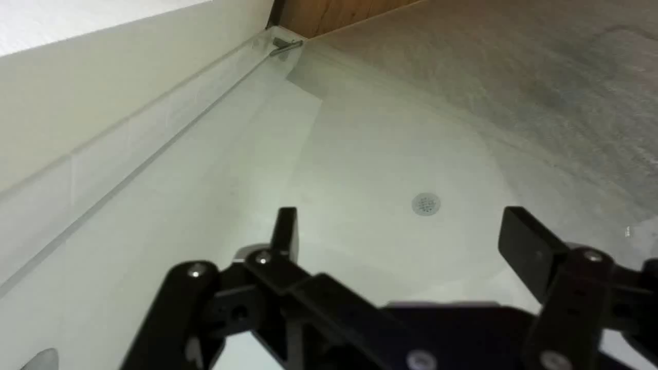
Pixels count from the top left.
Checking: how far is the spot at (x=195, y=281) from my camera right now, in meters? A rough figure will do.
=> Approx. 0.10 m.
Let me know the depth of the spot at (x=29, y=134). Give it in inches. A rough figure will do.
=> Approx. 14 in.
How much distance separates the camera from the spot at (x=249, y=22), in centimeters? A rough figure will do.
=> Approx. 88 cm.
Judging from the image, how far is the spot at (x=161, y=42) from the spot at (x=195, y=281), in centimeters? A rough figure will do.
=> Approx. 50 cm.
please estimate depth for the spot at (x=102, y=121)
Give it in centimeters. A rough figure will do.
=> Approx. 45 cm.
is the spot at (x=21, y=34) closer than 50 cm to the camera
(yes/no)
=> Yes.
